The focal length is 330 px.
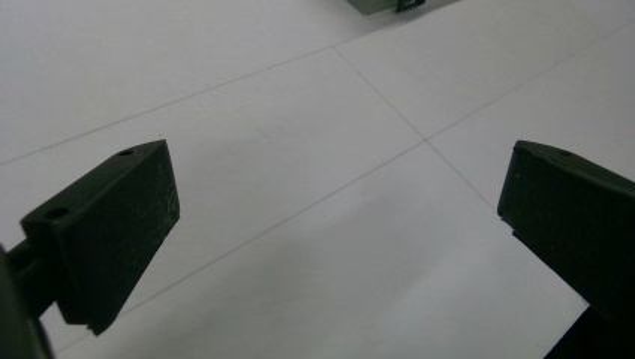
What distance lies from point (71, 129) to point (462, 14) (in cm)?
28.4

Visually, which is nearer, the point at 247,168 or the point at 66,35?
the point at 247,168

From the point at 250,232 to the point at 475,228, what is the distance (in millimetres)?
111

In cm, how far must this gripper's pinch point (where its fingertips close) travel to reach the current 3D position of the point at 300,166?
6.3

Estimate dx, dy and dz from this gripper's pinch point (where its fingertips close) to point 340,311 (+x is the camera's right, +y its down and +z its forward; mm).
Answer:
(5, 59, 27)

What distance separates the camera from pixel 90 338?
119mm

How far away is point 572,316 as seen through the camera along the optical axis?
5.72 inches

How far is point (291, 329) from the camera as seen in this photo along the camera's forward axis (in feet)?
0.421

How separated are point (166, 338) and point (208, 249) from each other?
0.121 ft

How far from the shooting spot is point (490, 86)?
221mm

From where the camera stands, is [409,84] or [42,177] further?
[409,84]

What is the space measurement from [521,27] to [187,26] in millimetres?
258

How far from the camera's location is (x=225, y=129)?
0.175 meters

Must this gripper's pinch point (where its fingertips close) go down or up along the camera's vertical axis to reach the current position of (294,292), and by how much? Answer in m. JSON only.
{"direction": "down", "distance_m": 0.052}

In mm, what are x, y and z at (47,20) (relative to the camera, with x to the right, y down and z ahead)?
(-168, -99, 201)

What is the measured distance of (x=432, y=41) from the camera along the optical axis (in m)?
0.239

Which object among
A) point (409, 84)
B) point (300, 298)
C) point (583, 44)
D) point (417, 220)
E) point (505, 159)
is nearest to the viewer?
point (300, 298)

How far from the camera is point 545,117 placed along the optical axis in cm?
21.2

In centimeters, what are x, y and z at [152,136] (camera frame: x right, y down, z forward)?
(-8.5, -2.2, 16.6)

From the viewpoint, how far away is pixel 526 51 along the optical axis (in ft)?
0.809

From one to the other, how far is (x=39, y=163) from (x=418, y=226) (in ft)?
0.599

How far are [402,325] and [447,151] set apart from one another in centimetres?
10.0

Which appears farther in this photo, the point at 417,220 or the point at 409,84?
the point at 409,84

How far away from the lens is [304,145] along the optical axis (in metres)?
0.176

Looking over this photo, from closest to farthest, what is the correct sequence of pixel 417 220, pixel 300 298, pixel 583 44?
pixel 300 298 → pixel 417 220 → pixel 583 44

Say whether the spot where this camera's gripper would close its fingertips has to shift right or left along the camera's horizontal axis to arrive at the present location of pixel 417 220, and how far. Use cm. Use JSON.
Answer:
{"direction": "right", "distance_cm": 4.5}

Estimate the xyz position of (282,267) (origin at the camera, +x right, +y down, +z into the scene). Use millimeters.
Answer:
(-15, 38, 141)
